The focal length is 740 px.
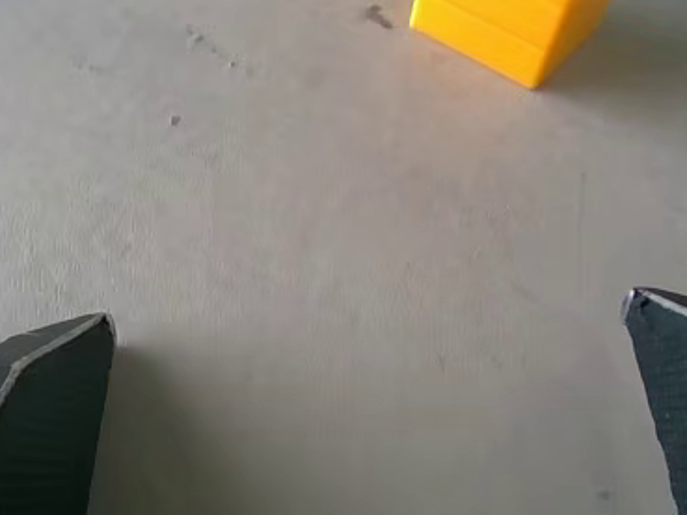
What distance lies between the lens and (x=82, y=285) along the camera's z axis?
0.358 ft

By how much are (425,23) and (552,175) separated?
0.045 m

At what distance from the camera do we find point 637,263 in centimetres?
12.3

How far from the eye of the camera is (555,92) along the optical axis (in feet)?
0.495

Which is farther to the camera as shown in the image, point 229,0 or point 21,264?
point 229,0

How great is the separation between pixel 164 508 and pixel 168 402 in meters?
0.015

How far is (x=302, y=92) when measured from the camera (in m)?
0.142

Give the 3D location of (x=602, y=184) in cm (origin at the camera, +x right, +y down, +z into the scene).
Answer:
(4.6, -1.3, 13.5)

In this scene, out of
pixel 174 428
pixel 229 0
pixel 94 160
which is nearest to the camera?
pixel 174 428

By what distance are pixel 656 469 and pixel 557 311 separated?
2.7cm

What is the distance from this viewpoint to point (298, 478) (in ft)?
0.305

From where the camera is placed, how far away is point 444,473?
0.314 ft

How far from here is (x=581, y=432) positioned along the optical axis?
0.333 feet

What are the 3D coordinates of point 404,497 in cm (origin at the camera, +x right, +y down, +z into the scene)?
(0.8, 3.1, 9.3)

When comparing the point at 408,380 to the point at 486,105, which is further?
the point at 486,105

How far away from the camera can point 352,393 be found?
0.335 feet

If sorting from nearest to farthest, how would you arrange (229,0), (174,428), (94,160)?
1. (174,428)
2. (94,160)
3. (229,0)

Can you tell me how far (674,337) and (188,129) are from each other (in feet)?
0.283

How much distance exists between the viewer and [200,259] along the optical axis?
0.375ft

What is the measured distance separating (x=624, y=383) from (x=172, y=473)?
2.56 inches

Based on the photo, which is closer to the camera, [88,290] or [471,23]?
[88,290]

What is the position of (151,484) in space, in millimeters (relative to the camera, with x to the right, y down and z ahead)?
(-24, 29, 91)
